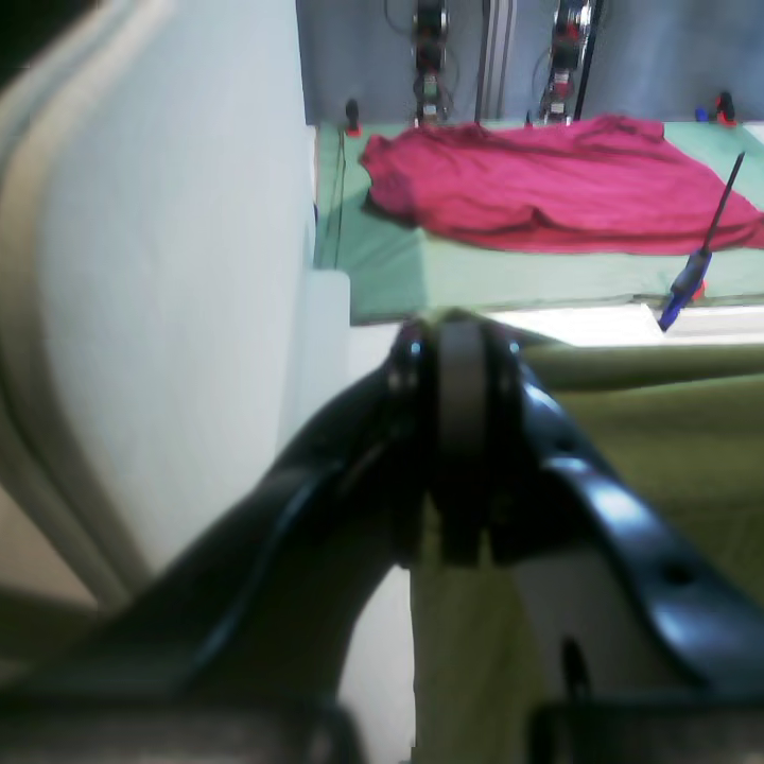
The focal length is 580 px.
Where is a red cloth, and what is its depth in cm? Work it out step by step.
Location: (586, 187)
Endpoints: (371, 180), (722, 186)
Span in pixels = √((722 − 371)² + (186 − 180)²) = 351 px
Real span ≈ 62.3 cm
Depth = focal length × real span ÷ span in pixels = 580 × 62.3 ÷ 351 = 102.9 cm
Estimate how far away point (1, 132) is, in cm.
14.7
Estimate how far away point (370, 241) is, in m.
0.928
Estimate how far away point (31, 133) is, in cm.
14.8
